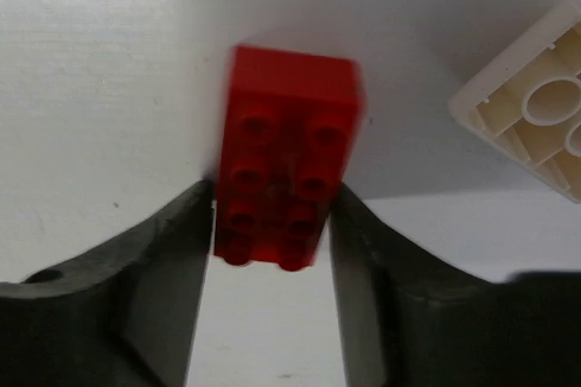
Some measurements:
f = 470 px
width of the red lego in scene = 3 centimeters.
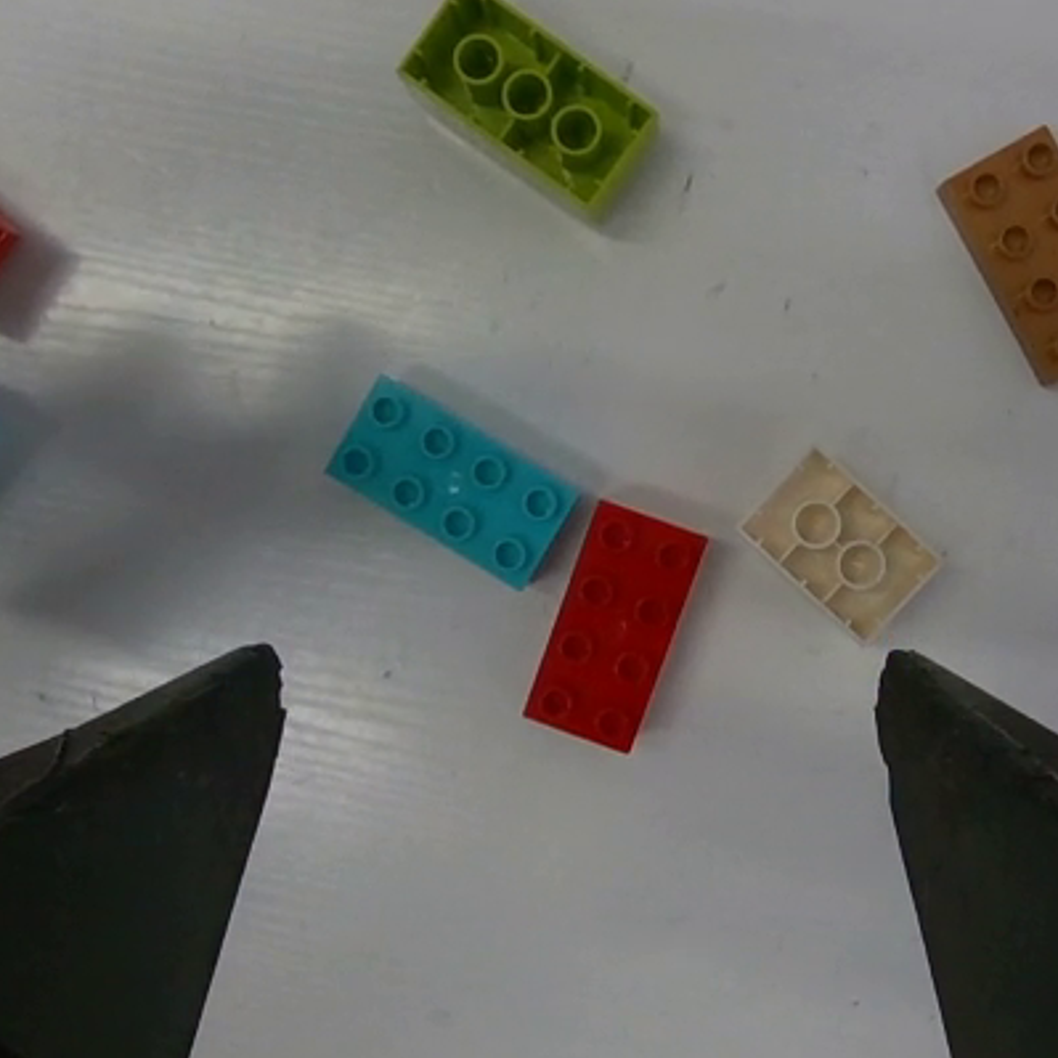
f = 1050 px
width of the blue brick in scene = 3 centimeters.
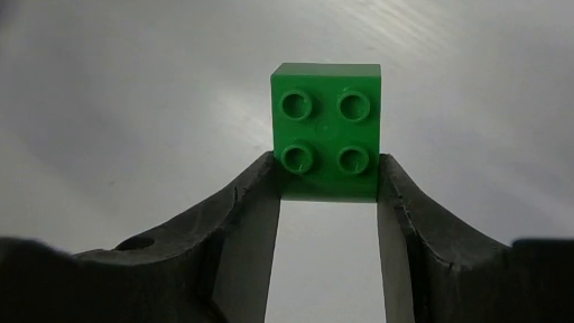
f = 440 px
width of the green brick in scene = 3 centimeters.
